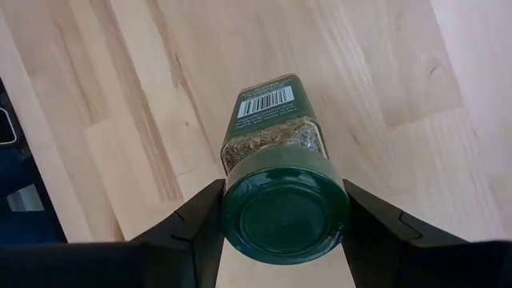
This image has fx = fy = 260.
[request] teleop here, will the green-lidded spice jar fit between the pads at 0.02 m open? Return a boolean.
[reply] False
